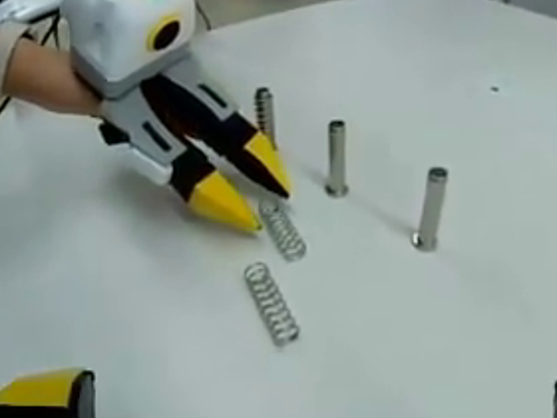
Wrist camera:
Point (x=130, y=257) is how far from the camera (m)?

0.278 m

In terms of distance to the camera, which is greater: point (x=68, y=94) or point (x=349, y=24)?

point (x=349, y=24)

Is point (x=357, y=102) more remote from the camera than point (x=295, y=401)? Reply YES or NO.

YES

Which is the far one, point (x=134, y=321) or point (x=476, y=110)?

point (x=476, y=110)

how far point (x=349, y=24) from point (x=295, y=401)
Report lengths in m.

0.661 m

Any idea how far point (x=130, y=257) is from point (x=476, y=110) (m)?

0.369 m

